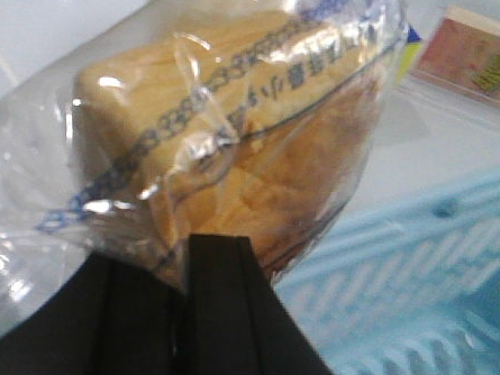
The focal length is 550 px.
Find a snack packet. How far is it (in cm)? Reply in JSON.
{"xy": [219, 112], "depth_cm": 12.9}
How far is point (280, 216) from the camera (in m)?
0.135
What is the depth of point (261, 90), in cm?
13.6
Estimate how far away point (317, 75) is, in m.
0.144
